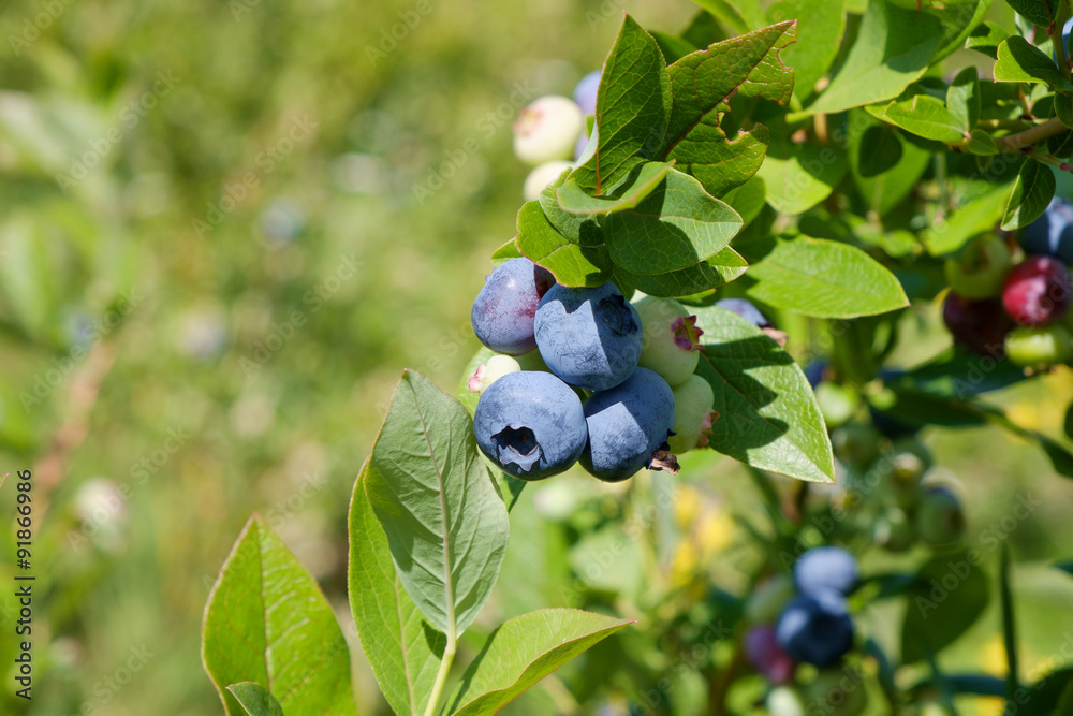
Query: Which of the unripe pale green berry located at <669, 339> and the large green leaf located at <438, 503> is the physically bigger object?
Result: the large green leaf
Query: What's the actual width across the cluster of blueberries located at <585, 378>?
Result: ~1.3 inches
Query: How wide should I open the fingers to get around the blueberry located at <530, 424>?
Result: ~0.6 inches
